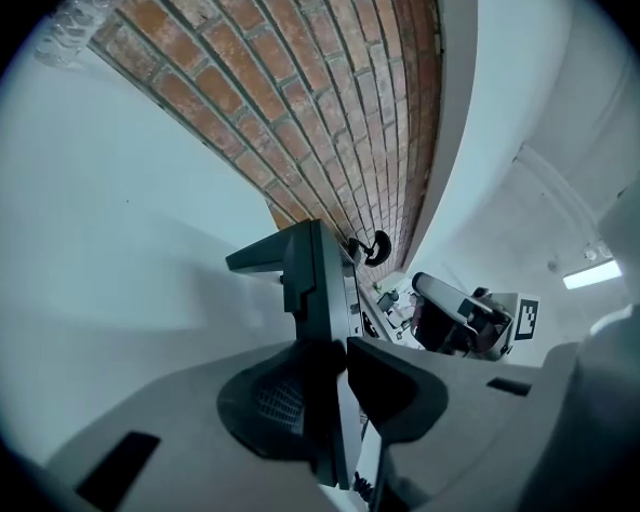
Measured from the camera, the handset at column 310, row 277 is 4.3 in away.
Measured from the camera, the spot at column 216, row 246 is 6.5 in away.
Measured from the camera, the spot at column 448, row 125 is 15.9 in away.
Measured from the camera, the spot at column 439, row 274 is 94.0 in away.
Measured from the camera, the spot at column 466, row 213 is 56.0 in away.
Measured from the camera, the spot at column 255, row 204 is 13.7 in away.
